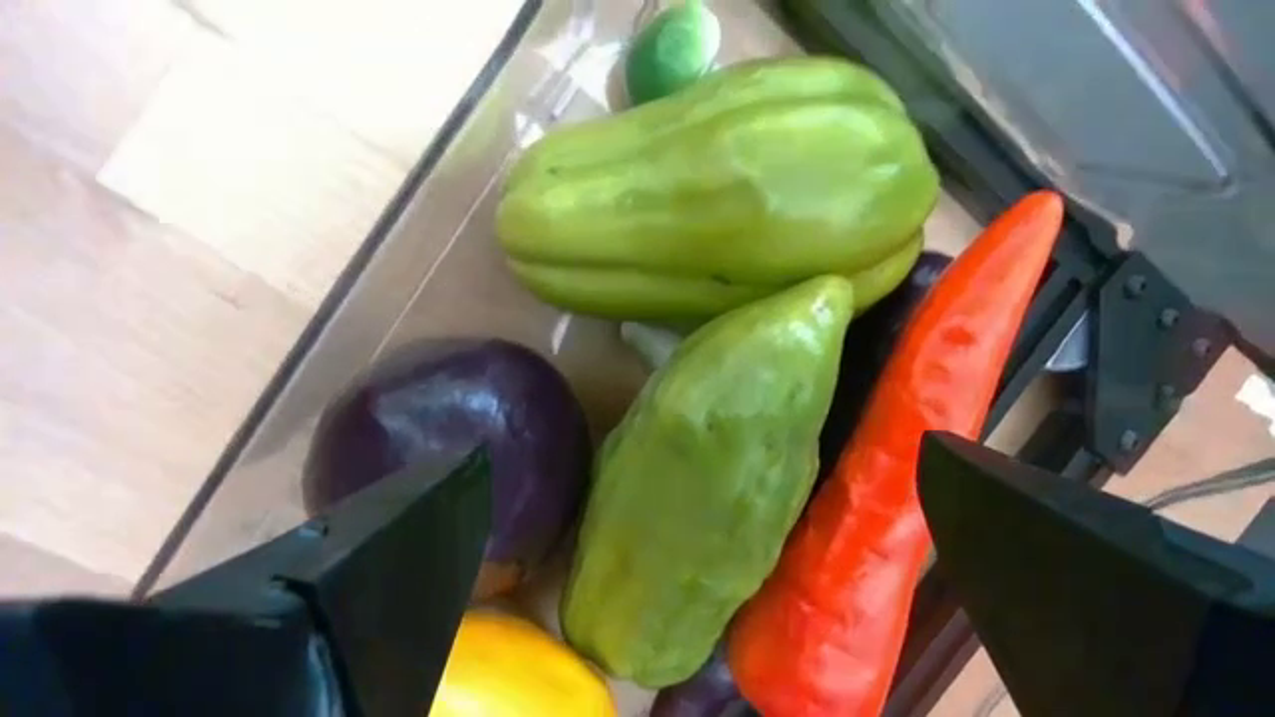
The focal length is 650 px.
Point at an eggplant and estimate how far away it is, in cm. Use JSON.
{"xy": [449, 429], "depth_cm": 14.3}
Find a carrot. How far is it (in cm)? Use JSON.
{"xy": [897, 478], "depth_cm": 15.0}
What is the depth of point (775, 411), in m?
0.13
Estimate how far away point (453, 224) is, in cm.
18.1
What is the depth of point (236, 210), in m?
0.17
